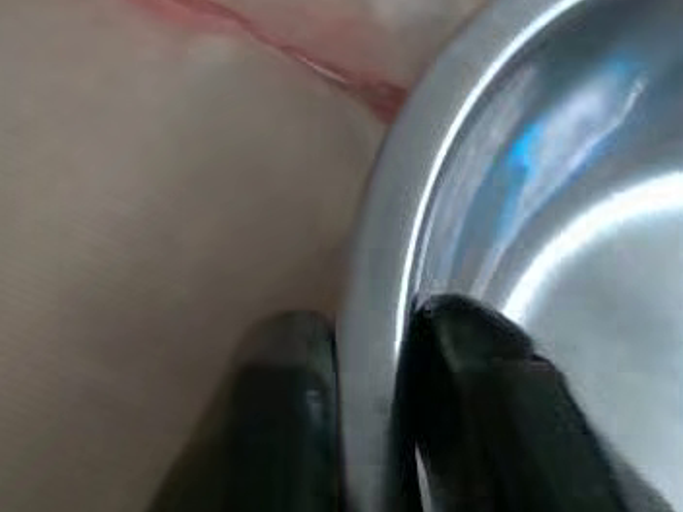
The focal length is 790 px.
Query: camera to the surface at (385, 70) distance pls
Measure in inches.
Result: Approx. 6.5 inches
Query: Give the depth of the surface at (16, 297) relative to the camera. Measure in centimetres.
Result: Approx. 11.0 centimetres
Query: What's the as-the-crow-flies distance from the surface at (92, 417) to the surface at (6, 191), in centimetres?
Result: Approx. 3.7 centimetres
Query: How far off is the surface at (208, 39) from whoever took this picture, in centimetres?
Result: Approx. 15.1 centimetres
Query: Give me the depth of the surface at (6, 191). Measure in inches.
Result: Approx. 4.6 inches
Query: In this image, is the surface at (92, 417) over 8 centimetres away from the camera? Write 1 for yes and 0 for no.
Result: 1
